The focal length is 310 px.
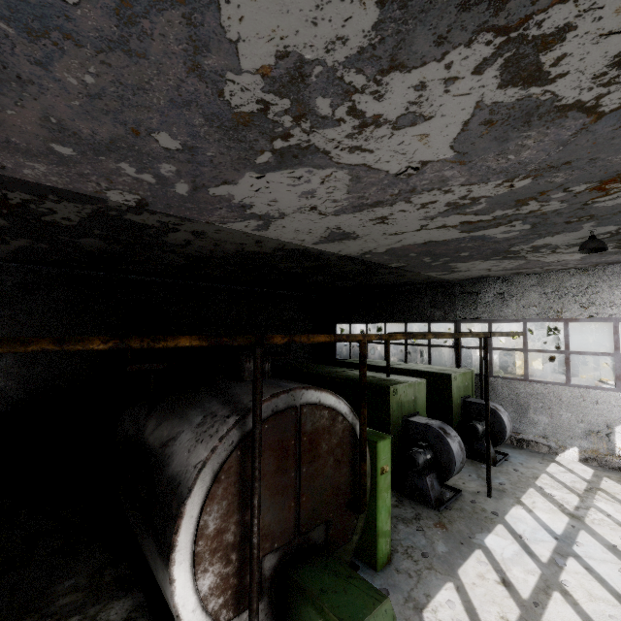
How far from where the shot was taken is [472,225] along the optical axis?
6734 mm

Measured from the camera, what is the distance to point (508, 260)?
33.1ft

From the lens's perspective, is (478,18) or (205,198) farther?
(205,198)

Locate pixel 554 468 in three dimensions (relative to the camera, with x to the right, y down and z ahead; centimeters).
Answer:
(825, 533, 1050)

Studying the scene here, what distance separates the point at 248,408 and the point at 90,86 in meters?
3.92

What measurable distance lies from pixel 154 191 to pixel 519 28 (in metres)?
5.04

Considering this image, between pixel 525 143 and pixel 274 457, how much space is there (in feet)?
17.1

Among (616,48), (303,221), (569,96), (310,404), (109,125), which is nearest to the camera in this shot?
(616,48)

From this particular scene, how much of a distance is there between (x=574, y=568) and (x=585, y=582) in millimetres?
362

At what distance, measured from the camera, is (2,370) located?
35.9ft

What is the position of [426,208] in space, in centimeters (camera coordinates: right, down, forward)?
(216, -191, 579)

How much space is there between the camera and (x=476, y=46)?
2469mm

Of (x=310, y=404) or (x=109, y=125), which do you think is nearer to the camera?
(x=109, y=125)

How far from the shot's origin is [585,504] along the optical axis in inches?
328

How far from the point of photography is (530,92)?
2.95 meters

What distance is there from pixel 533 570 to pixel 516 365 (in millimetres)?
28780

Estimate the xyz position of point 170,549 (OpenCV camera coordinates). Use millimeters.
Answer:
(-1606, 2740, 3557)

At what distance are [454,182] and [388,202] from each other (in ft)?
3.67

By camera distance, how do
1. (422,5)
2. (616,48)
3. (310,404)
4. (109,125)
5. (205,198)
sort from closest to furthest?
(422,5) → (616,48) → (109,125) → (310,404) → (205,198)

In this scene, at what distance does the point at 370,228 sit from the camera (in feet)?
22.9

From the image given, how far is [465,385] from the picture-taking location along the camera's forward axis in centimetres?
1228

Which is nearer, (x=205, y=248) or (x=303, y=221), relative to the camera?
(x=303, y=221)

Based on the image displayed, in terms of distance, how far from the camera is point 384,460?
6215 mm
